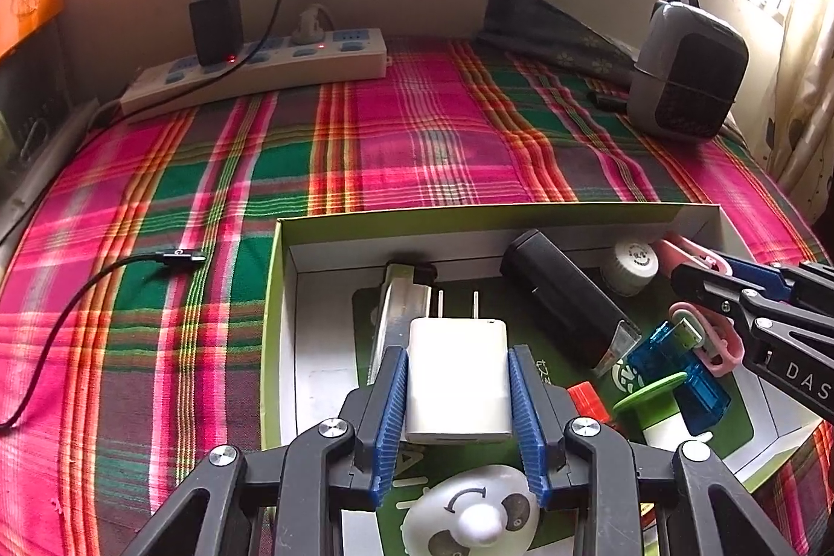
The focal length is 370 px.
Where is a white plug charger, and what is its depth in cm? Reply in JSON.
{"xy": [456, 358], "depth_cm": 11.1}
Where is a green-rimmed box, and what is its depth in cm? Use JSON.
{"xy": [326, 271], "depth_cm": 16.0}
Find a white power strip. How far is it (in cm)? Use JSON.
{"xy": [349, 55], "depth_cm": 26.5}
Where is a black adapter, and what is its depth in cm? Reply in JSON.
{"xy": [215, 11], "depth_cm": 20.8}
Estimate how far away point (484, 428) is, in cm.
10.1
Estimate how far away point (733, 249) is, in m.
0.18
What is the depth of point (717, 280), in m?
0.14
